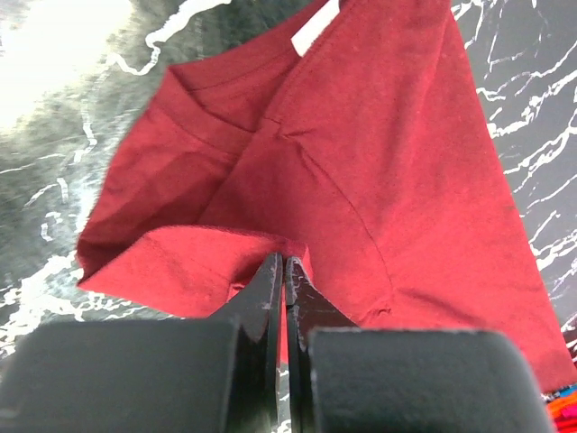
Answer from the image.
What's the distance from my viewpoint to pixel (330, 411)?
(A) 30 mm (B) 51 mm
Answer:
A
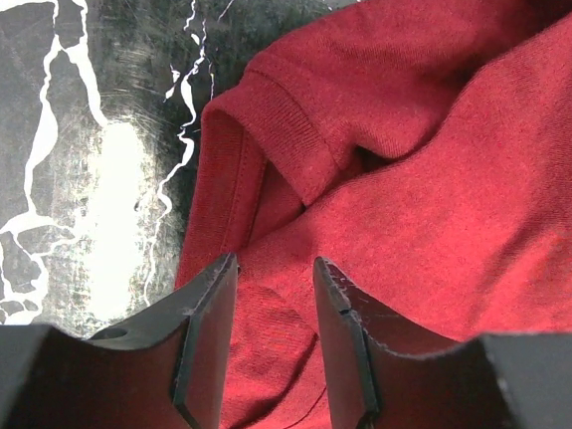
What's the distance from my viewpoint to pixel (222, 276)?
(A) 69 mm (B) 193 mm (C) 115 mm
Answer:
C
